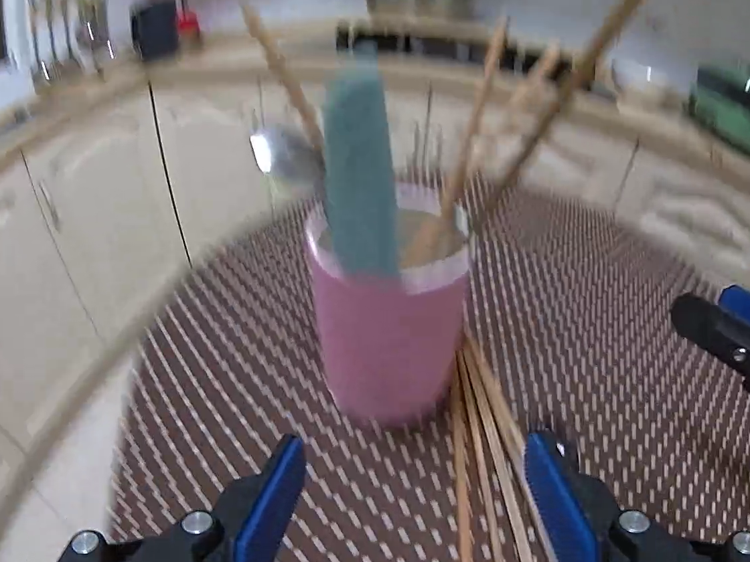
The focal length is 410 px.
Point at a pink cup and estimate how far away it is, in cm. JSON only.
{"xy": [389, 336], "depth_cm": 19.2}
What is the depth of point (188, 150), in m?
0.939
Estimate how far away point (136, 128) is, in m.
0.836
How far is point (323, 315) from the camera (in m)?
0.207
